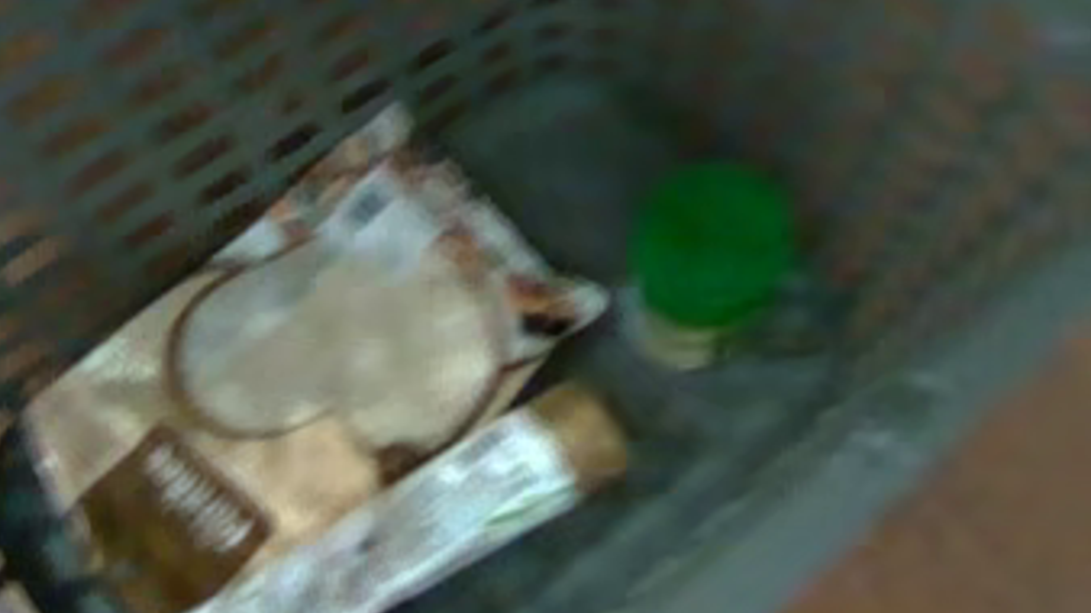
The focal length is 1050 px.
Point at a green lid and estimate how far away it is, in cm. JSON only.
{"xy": [711, 256], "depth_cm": 43.8}
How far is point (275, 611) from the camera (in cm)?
41.0
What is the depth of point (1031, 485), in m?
0.534
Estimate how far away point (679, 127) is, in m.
0.540
